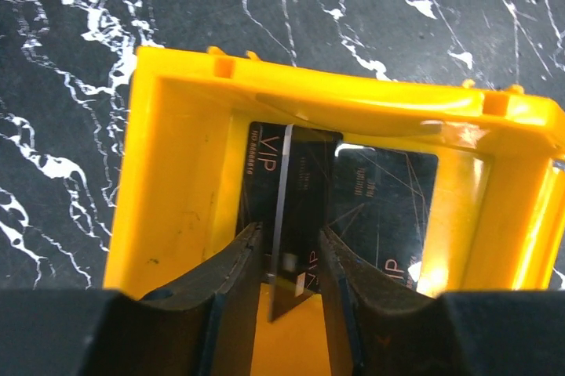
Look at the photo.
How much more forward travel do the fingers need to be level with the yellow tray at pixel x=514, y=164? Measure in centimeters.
2.3 centimeters

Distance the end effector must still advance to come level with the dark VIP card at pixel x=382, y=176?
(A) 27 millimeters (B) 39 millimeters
B

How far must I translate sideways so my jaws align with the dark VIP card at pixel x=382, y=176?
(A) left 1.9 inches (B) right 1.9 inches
B

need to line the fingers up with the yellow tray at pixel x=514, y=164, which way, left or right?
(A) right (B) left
A

